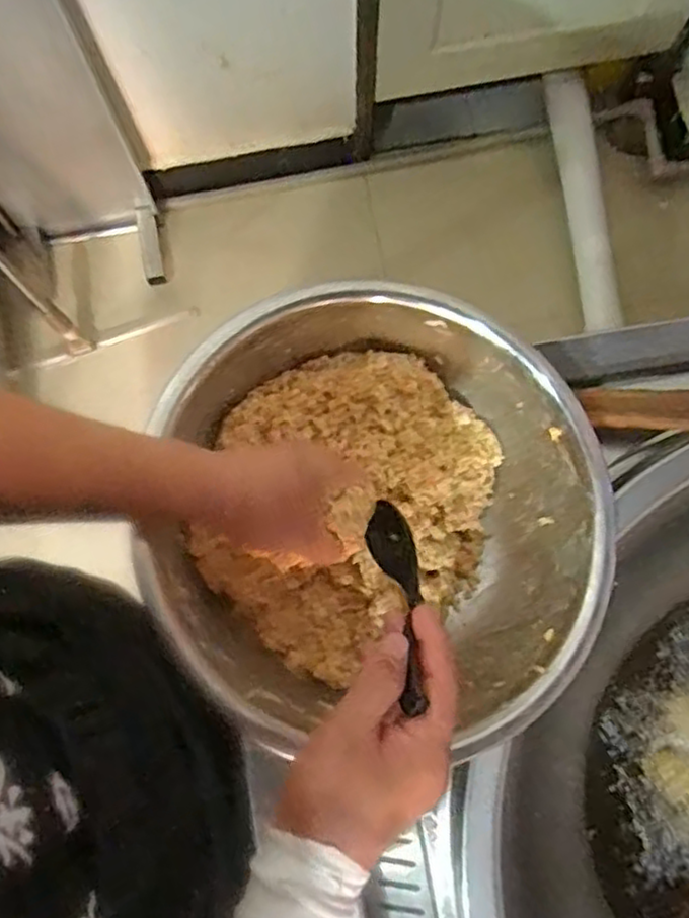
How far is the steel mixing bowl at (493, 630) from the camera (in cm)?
59.8
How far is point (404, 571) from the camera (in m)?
0.431
